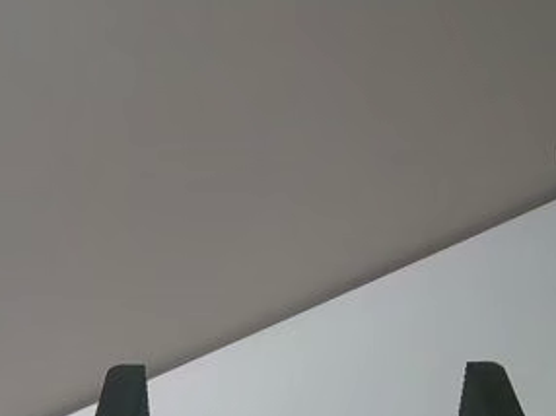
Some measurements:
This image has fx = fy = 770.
Question: What distance is pixel (10, 331) from the camera at?
[A] 25 in
[B] 15 in
Answer: B

Question: Depth-wise, which is further back, pixel (224, 18) or pixel (277, 310)?
[A] pixel (277, 310)
[B] pixel (224, 18)
Answer: A

Question: Please determine whether pixel (444, 59) is closer to the camera than pixel (4, 164).
[A] No
[B] Yes
Answer: A

Question: Let me know the depth of pixel (370, 123).
[A] 32 in
[B] 17 in
Answer: B

Question: how far between pixel (140, 222) and pixel (370, 123)
[A] 12 in
[B] 5 in
Answer: B

Question: What's the depth of pixel (140, 222) in this frame?
[A] 34 in
[B] 7 in
[C] 16 in
Answer: C

